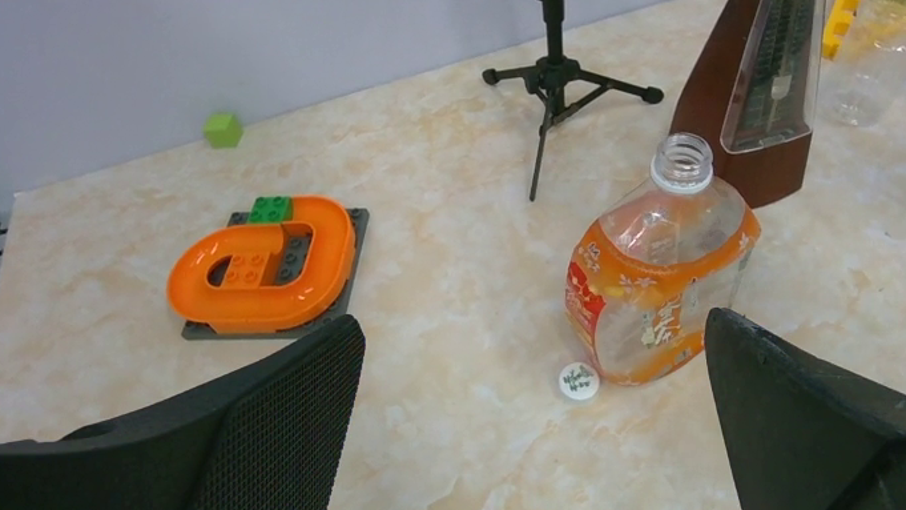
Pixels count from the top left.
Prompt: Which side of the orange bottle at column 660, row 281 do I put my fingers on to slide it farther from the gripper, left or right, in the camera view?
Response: left

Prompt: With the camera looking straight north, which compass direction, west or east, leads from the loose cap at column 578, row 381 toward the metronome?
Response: east

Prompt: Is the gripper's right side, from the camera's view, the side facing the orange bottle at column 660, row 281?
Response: yes

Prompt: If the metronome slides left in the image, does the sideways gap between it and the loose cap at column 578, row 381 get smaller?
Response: yes

